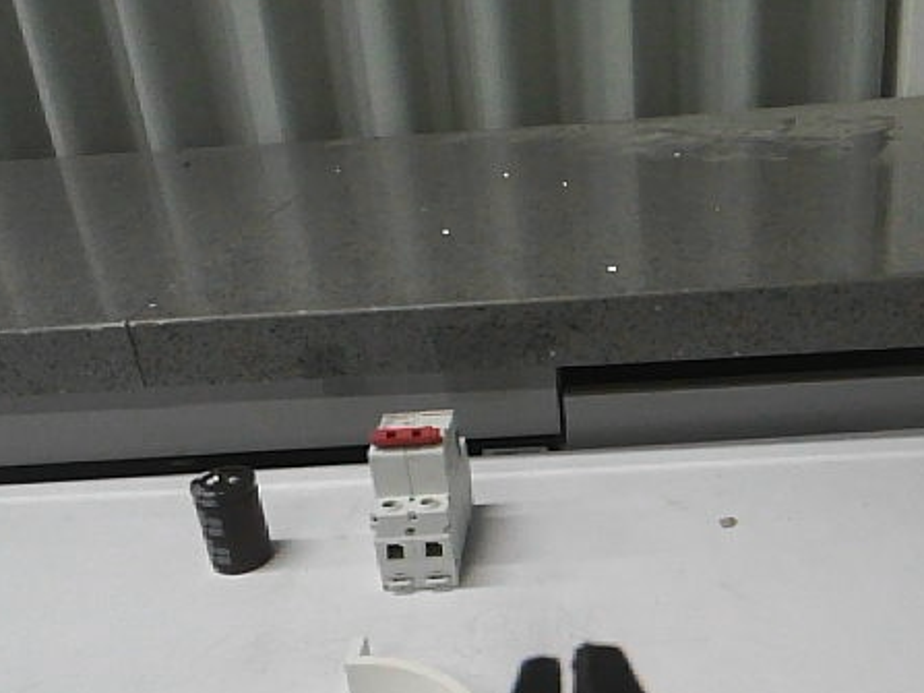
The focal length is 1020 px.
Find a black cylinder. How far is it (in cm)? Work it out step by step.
Position in the image: (226, 495)
Edge pixels: (219, 468), (244, 571)
Span in pixels = sqrt((244 - 219)^2 + (571 - 468)^2) = 106 px
Real span ≈ 5.2 cm
Depth = focal length * real span / span in pixels = 1020 * 5.2 / 106 = 50.0 cm
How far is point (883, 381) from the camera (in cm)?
57.7
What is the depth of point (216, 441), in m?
0.60
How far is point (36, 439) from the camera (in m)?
0.60
